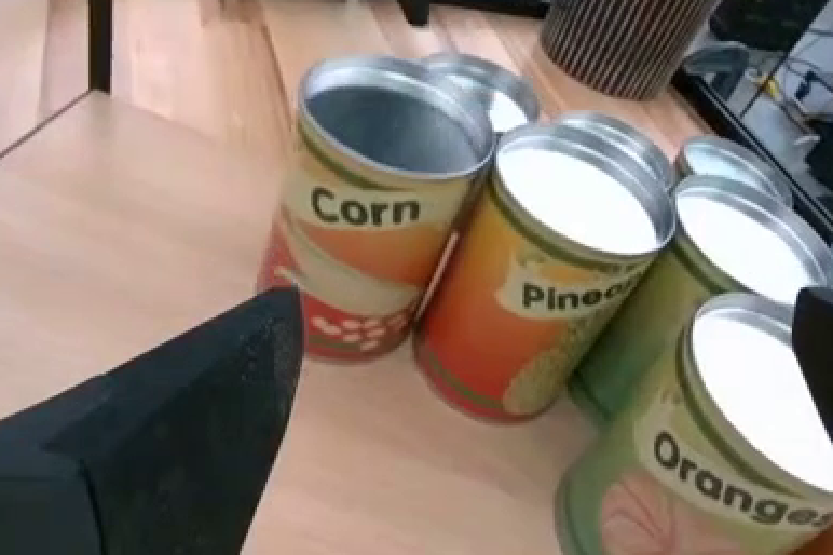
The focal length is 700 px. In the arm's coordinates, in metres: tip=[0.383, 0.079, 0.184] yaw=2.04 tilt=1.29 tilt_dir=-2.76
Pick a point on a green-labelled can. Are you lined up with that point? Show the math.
Green-labelled can: pixel (745, 249)
Going straight down, the gripper lands: below the picture
Error right in the picture ~ 0.105 m
Error up in the picture ~ 0.112 m
Picture right, in the arm's axes = (cos(yaw), sin(yaw)) = (cos(2.04), sin(2.04)) = (-0.452, 0.892)
Picture up, in the arm's axes = (-sin(yaw), cos(yaw)) = (-0.892, -0.452)
Move = error right * picture right + error up * picture up = 0.105 * (-0.452, 0.892) + 0.112 * (-0.892, -0.452) = (-0.147, 0.043) m
New position = tip + move = (0.383, 0.079) + (-0.147, 0.043) = (0.236, 0.122) m
Distance to move = sqrt((-0.147)**2 + 0.043**2) = 0.153 m
Lined up (within 0.02 m)? 0.153 >= 0.02, so no
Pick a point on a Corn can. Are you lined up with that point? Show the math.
Corn can: pixel (395, 134)
Going straight down, the gripper lands: below the picture
Error right in the picture ~ -0.027 m
Error up in the picture ~ 0.118 m
Picture right, in the arm's axes = (cos(yaw), sin(yaw)) = (cos(2.04), sin(2.04)) = (-0.452, 0.892)
Picture up, in the arm's axes = (-sin(yaw), cos(yaw)) = (-0.892, -0.452)
Move = error right * picture right + error up * picture up = -0.027 * (-0.452, 0.892) + 0.118 * (-0.892, -0.452) = (-0.093, -0.077) m
New position = tip + move = (0.383, 0.079) + (-0.093, -0.077) = (0.290, 0.002) m
Distance to move = sqrt((-0.093)**2 + (-0.077)**2) = 0.121 m
Lined up (within 0.02 m)? 0.121 >= 0.02, so no
